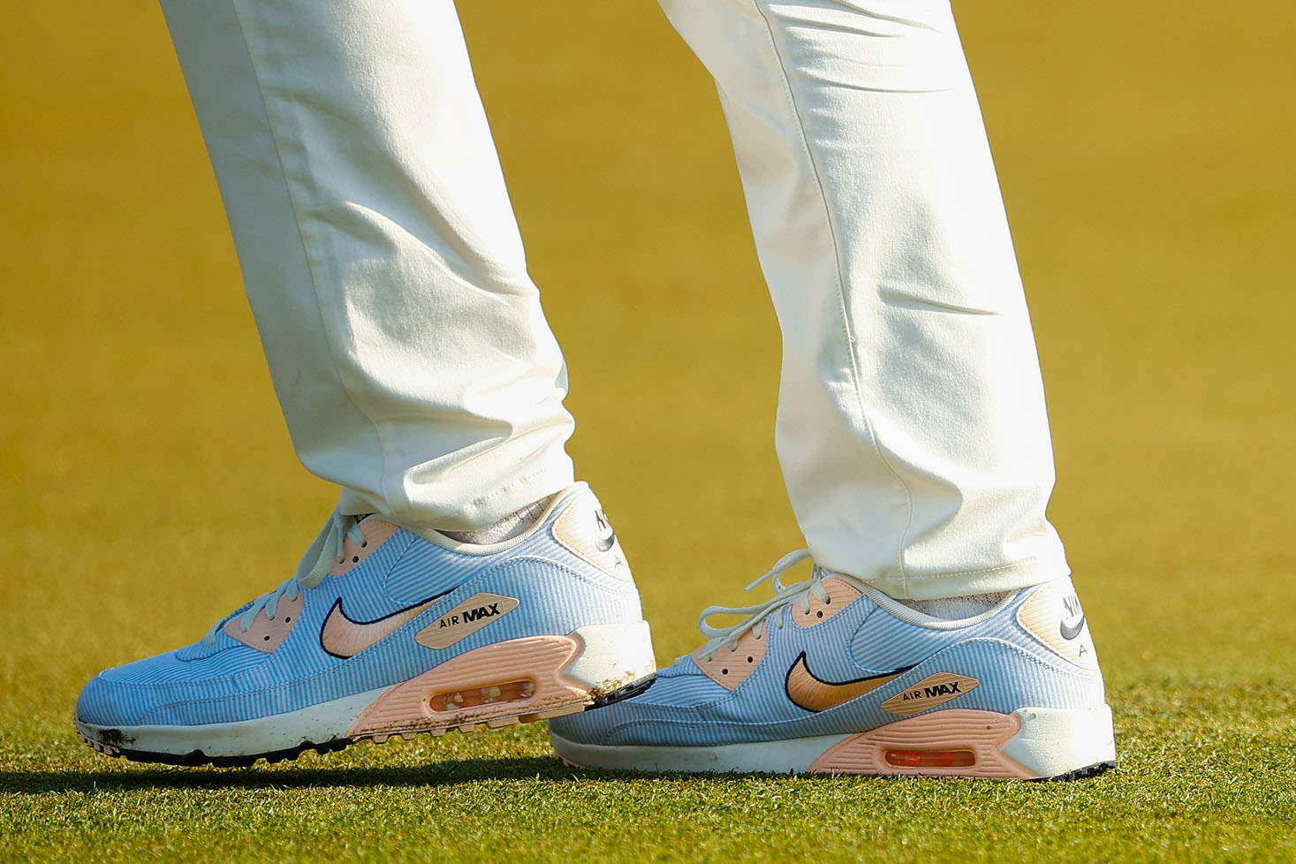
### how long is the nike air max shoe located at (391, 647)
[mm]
about 295 mm

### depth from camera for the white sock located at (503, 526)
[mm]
about 1060 mm

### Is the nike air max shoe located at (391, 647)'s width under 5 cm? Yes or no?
no

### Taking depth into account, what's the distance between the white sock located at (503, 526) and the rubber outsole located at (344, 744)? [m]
about 0.141 m

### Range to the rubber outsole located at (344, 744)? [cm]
about 106.7 cm

